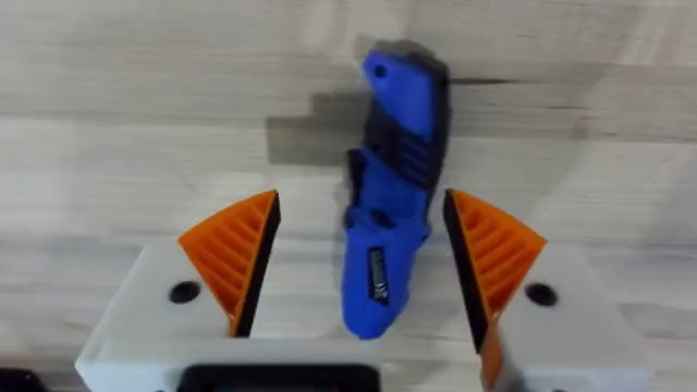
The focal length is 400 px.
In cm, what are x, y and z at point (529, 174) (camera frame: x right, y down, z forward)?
(11.4, -1.0, 25.8)

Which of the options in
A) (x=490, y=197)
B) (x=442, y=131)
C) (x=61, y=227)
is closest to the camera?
(x=442, y=131)

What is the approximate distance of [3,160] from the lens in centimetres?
26.6

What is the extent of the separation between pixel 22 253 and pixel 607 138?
1.388 feet

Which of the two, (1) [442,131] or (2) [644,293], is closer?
(1) [442,131]

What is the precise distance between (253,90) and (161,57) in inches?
2.14

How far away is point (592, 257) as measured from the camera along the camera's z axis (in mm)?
290

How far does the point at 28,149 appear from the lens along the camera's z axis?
26.1cm

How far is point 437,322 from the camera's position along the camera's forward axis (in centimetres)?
32.8

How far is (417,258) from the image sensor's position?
0.296m

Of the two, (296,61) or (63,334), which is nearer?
(296,61)

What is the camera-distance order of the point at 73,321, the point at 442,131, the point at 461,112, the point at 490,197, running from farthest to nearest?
the point at 73,321
the point at 490,197
the point at 461,112
the point at 442,131

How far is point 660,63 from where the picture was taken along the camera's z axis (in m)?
0.221

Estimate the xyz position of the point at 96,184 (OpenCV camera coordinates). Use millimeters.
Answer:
(-176, -4, 273)

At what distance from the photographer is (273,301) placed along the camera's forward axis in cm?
32.3

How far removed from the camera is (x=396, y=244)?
24.0cm

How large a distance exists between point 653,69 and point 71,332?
0.478 m

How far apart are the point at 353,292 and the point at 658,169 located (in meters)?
0.210

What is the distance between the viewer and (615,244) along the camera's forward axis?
0.283 metres

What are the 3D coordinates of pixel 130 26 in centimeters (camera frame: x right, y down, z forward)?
(-12.4, -9.1, 22.1)

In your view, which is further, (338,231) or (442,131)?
(338,231)

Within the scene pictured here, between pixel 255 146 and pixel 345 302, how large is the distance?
0.120m
